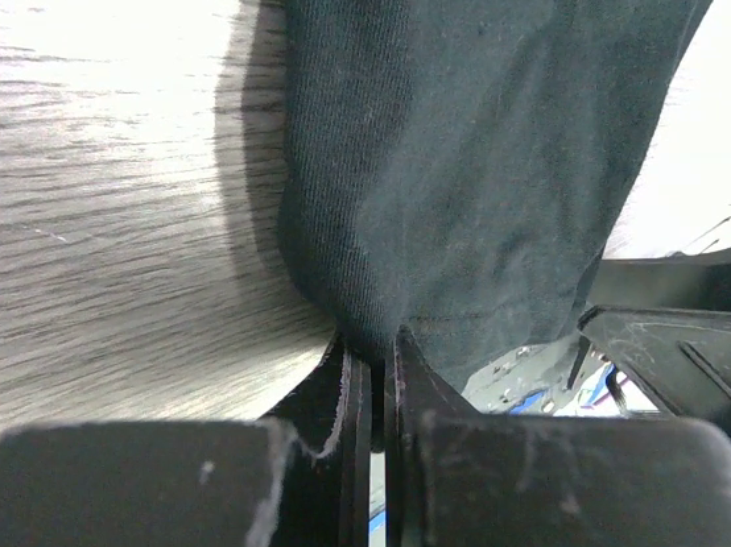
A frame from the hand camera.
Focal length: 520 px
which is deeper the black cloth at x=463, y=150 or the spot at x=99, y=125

the black cloth at x=463, y=150

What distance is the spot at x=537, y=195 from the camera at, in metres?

approx. 0.175 m

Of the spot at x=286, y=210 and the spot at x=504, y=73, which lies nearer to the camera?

the spot at x=286, y=210

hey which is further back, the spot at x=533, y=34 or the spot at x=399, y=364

the spot at x=533, y=34

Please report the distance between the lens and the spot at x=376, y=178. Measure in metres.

approx. 0.110 m

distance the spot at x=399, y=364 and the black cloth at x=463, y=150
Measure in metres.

approx. 0.066 m

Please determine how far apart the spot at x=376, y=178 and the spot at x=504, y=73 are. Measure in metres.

approx. 0.059 m

